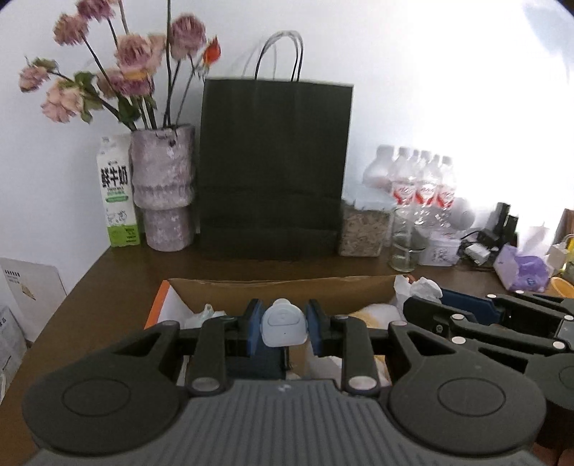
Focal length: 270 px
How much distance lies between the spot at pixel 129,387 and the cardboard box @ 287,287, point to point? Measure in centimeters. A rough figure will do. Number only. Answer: 29
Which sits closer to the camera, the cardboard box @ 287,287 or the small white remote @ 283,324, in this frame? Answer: small white remote
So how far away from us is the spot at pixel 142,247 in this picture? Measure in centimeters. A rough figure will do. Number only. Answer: 51
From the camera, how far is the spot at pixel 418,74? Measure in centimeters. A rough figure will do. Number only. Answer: 46
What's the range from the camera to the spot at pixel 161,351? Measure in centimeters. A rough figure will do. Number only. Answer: 7
